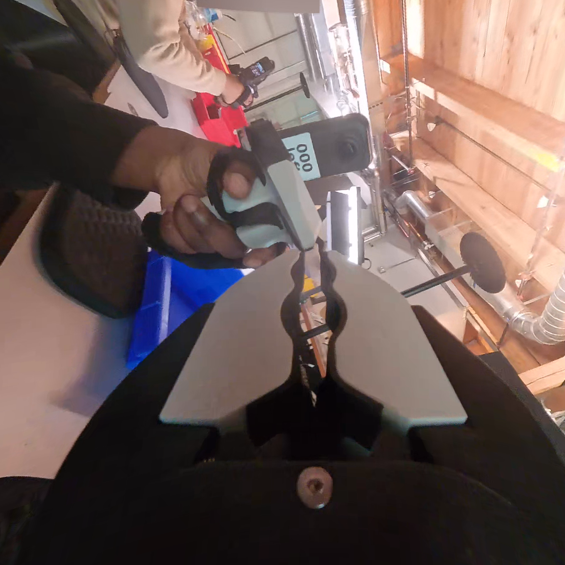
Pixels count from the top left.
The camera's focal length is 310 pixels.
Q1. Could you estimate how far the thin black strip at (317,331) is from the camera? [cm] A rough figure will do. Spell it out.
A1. one hundred ninety-five centimetres

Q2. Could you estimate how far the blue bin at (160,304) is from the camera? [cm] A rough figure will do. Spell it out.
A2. thirty-seven centimetres

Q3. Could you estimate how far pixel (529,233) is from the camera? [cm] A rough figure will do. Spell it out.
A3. three hundred twenty-nine centimetres

